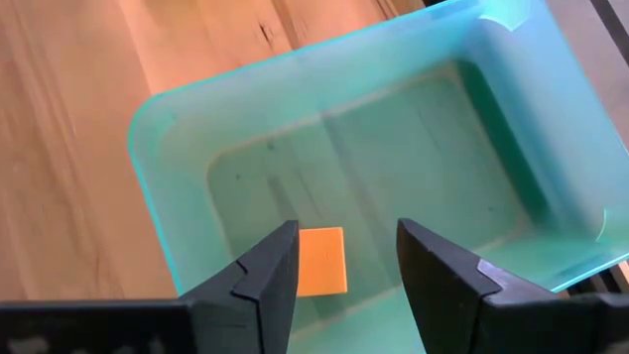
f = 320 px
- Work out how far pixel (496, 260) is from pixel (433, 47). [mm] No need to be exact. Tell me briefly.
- Straight line: 126 millimetres.
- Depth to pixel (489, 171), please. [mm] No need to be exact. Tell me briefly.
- 196 millimetres from the camera.
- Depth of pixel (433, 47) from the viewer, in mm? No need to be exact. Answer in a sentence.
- The camera is 175 millimetres from pixel (433, 47).
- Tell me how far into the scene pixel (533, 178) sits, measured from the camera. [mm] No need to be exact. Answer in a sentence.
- I'd say 183 millimetres.
